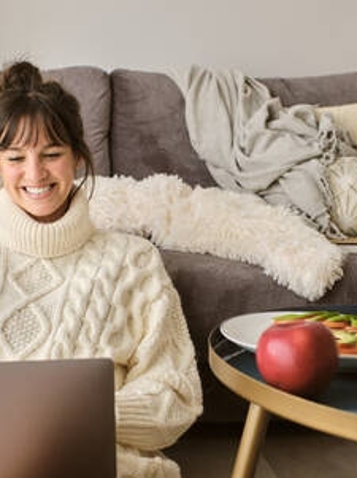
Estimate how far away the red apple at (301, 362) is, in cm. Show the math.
Opposite edges: (255, 358), (338, 358)
Actual span ~ 8.6 cm
Span in the image = 338 - 255 = 83 px
Focal length ~ 630 px
Depth = focal length * actual span / span in the image = 630 * 8.6 / 83 = 65.3 cm
